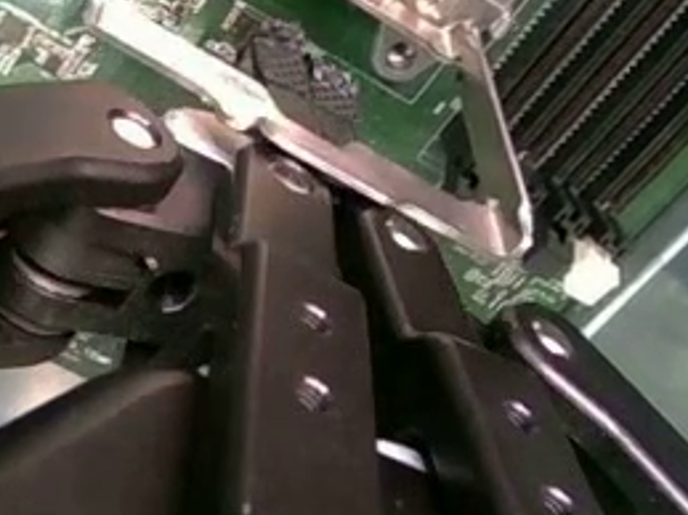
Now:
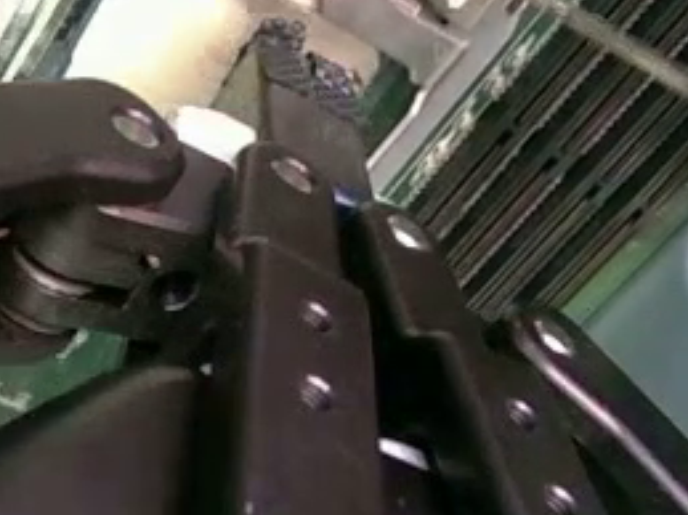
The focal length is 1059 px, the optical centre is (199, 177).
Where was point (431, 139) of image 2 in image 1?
out of view
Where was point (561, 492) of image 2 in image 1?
on the gripper
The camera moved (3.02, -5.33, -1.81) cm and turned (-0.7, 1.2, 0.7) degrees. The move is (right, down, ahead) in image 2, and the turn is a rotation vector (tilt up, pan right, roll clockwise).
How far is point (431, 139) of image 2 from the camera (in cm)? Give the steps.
Same point in image 1: out of view, so can't triangulate
Estimated depth: about 18.1 cm
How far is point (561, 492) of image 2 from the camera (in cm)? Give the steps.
Same point in image 1: it moves with the camera, so can't triangulate
Estimated depth: about 8.7 cm
